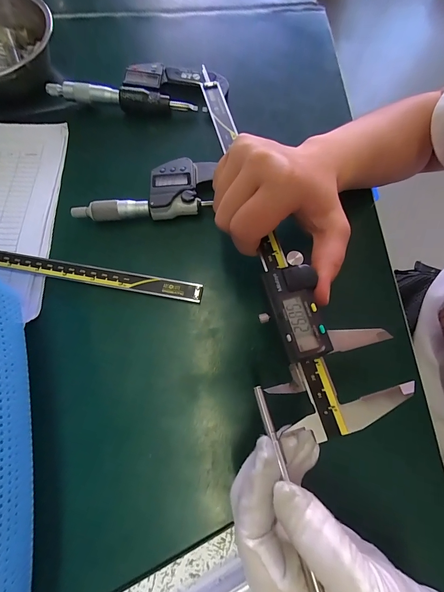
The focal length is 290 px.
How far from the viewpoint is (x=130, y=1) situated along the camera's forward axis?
1853 mm

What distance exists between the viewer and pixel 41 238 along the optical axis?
270mm

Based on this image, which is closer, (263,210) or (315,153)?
(263,210)

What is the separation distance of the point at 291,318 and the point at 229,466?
0.130 m

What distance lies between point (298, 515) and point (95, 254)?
0.271m

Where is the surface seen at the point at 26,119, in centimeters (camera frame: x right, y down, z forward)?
(-20.7, -18.6, 30.7)

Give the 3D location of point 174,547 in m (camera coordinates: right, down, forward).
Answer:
(-0.034, 0.177, 0.205)

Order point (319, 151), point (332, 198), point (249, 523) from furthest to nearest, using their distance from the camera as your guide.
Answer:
1. point (319, 151)
2. point (332, 198)
3. point (249, 523)

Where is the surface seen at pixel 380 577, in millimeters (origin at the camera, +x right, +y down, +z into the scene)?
(71, 127, 131)

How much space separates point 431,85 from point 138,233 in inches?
80.98

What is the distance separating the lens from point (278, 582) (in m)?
0.135

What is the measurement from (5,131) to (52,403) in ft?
0.908

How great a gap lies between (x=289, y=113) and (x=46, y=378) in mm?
390

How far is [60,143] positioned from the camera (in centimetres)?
30.1

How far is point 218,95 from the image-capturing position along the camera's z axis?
0.245 meters

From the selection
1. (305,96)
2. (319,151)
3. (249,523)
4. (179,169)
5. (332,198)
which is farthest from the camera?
(305,96)

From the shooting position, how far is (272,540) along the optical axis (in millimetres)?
145

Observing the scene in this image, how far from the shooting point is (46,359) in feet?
0.810

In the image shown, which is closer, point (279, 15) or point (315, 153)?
point (315, 153)

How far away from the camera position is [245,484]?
5.98 inches

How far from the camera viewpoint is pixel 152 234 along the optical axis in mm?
291

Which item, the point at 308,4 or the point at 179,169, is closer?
the point at 179,169

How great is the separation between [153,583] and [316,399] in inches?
6.82
